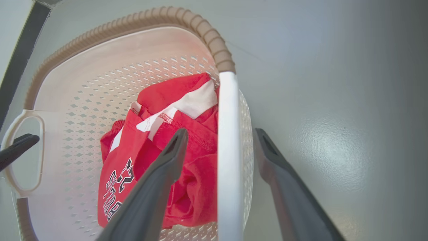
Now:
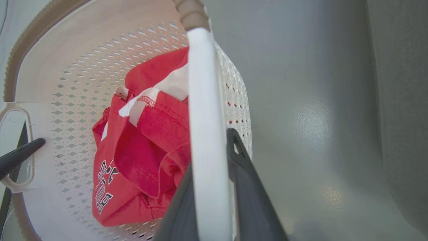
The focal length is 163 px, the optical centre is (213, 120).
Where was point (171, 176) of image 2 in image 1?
[184, 186]
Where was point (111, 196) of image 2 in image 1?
[121, 205]
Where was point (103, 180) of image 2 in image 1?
[113, 189]
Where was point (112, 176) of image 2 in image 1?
[123, 186]
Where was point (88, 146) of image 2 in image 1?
[94, 156]
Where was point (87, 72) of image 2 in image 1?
[103, 87]
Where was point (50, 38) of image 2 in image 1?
[78, 55]
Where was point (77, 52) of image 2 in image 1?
[99, 68]
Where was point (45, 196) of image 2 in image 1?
[50, 205]
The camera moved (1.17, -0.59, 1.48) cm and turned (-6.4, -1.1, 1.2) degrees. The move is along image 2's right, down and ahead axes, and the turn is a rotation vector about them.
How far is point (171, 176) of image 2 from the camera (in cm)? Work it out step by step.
Same point in image 1: (184, 186)
Lens distortion: small
Corrected for the turn = (184, 186) rotated by (6.4, 1.1, -1.2) degrees = (189, 166)
Parallax in x = 189 - 171 = 18 px
Pixels from centre = 189 - 213 = -24 px
Depth = (focal length × move right - pixels from centre × move ahead) / parallax = (163 × 1.17 - (-24) × 1.48) / 18 = (190.71 - (-35.52)) / 18 = 226.23 / 18 = 12.6 cm
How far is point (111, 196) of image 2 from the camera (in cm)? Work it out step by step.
Same point in image 1: (121, 205)
Lens distortion: small
Corrected for the turn = (121, 205) rotated by (6.4, 1.1, -1.2) degrees = (131, 184)
Parallax in x = 131 - 111 = 20 px
Pixels from centre = 131 - 213 = -82 px
Depth = (focal length × move right - pixels from centre × move ahead) / parallax = (163 × 1.17 - (-82) × 1.48) / 20 = (190.71 - (-121.36)) / 20 = 312.07 / 20 = 15.6 cm
